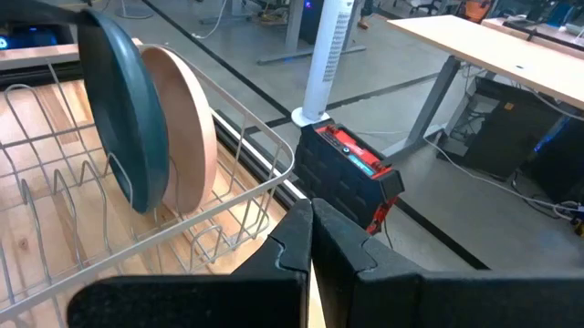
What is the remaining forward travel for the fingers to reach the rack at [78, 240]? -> About 187mm, forward only.
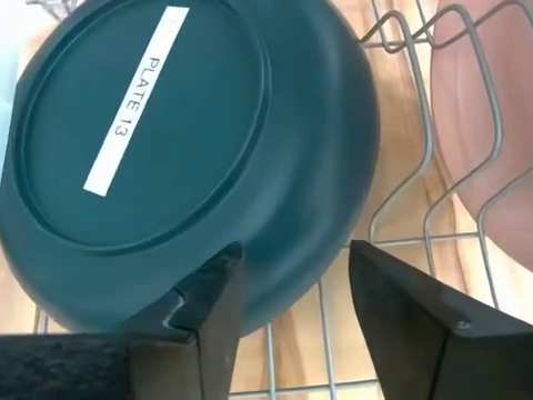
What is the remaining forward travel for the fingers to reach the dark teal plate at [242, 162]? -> About 17mm, forward only.
